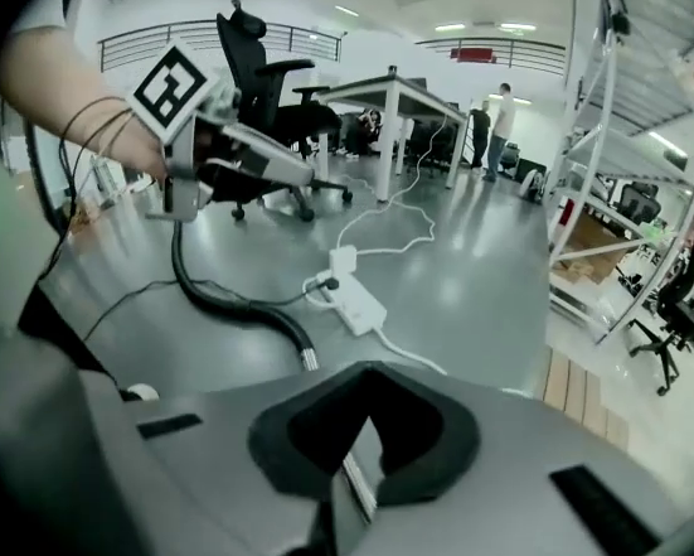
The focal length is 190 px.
In the real scene, the surface at 402,312 and the surface at 359,335 are separated by 13.4 cm, point to point.
The scene depth at the surface at 359,335 is 43.3 cm.
The depth of the surface at 325,173 is 158.6 cm.
The depth of the surface at 353,243 is 75.3 cm.
From the camera's viewpoint, the farther of the surface at 402,312 and the surface at 373,349 is the surface at 402,312.
